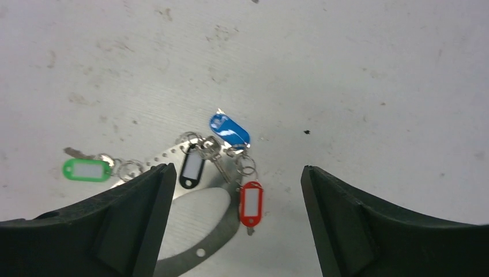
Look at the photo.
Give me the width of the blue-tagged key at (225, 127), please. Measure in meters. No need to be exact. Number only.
0.02

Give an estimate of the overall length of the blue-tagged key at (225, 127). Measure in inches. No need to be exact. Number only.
2

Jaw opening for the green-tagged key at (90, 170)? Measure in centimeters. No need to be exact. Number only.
2

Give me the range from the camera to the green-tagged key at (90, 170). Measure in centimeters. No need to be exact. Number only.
26

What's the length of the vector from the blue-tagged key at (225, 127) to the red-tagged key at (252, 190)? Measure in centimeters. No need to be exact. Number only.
7

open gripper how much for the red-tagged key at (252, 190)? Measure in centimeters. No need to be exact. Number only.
2

